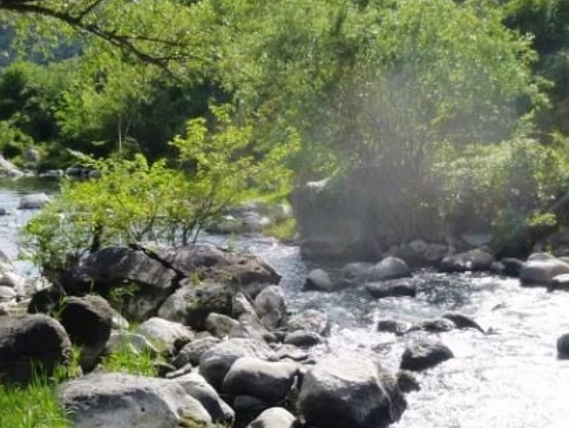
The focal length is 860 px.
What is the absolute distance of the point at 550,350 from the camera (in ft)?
52.3

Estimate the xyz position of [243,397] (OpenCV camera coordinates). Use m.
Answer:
(-0.59, 2.71, 12.57)

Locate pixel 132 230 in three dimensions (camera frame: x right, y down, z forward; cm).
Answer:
(-360, 41, 2058)

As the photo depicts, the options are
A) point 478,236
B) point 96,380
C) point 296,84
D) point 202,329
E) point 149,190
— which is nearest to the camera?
point 96,380

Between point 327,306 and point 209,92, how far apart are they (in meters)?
38.2

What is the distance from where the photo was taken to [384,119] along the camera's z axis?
2912cm

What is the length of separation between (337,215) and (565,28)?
25.8 m

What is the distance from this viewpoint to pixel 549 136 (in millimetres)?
35985

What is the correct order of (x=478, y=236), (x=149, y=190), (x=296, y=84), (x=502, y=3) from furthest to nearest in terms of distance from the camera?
(x=502, y=3), (x=478, y=236), (x=296, y=84), (x=149, y=190)

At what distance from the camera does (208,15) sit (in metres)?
11.6

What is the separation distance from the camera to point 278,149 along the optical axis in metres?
22.5

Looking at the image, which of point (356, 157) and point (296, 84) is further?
point (356, 157)

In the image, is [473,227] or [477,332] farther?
[473,227]

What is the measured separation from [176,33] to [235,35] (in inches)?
31.5

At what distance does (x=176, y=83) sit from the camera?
12.5 m

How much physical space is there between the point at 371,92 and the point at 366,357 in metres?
17.3

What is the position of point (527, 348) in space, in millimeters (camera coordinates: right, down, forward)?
(4672, 2592, 16128)

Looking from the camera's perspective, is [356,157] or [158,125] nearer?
[356,157]

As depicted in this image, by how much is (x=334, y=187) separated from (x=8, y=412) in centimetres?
2220

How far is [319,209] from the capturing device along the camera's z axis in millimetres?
30872

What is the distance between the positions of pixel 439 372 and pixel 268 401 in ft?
11.7

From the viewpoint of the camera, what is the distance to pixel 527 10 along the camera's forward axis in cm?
5060

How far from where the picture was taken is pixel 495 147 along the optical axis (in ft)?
95.1
